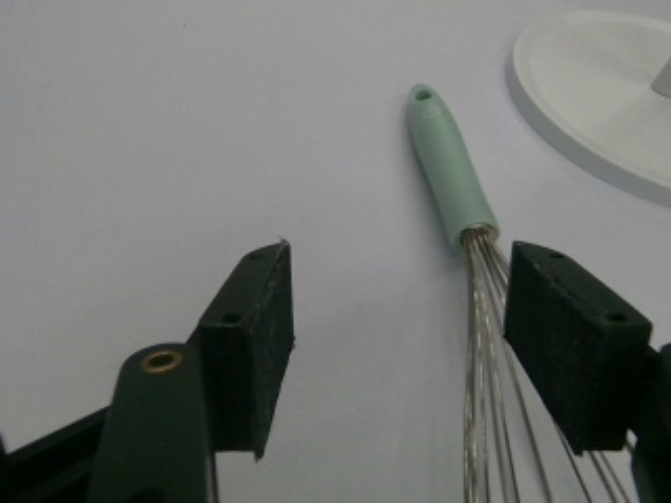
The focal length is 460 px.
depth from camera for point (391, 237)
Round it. I'd estimate 9 inches.
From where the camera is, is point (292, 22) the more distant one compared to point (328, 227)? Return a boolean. True
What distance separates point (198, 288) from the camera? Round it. The camera is 8 inches from point (198, 288).
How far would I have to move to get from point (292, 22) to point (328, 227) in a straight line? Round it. Close to 8 inches.
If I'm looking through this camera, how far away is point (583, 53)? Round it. It's about 12 inches away.
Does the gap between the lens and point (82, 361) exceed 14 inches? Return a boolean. False
